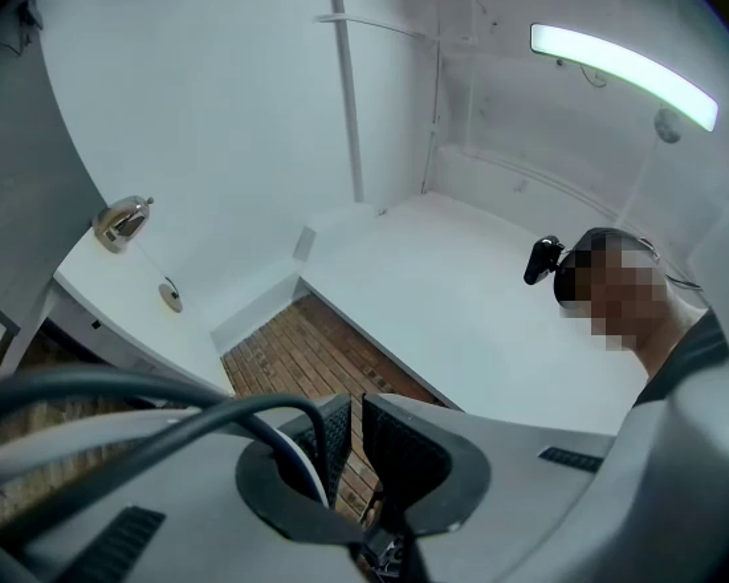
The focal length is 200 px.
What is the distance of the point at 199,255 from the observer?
84.5 centimetres

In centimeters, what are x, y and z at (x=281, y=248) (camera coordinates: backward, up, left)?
(-122.0, 28.1, 53.3)

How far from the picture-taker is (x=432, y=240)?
143.8cm

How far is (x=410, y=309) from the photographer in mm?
1057

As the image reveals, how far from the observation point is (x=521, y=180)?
52.96 inches

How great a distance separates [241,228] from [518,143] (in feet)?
7.261

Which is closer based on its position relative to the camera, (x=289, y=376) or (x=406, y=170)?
(x=289, y=376)

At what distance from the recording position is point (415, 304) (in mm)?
1076

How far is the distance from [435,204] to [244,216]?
1652 mm

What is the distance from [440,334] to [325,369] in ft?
2.029

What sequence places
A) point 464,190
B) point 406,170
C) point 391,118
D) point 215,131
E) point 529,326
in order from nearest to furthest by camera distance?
point 215,131 → point 529,326 → point 391,118 → point 406,170 → point 464,190

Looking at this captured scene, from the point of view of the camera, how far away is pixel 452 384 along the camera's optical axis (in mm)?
793

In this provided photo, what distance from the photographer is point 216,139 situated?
639 millimetres

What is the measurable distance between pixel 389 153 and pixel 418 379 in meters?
1.553

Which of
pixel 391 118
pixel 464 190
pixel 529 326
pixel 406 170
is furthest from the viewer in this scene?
pixel 464 190

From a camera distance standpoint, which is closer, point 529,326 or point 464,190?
point 529,326

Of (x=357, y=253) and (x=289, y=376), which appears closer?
(x=289, y=376)

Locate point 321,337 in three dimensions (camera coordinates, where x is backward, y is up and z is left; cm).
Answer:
(-112.5, -26.6, 24.9)

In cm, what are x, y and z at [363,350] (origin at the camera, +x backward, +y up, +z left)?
(-106.6, -32.3, 0.3)

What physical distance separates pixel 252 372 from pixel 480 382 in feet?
3.821

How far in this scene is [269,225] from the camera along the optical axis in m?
1.079

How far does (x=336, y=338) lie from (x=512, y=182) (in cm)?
192.2

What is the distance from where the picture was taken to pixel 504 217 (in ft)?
5.388
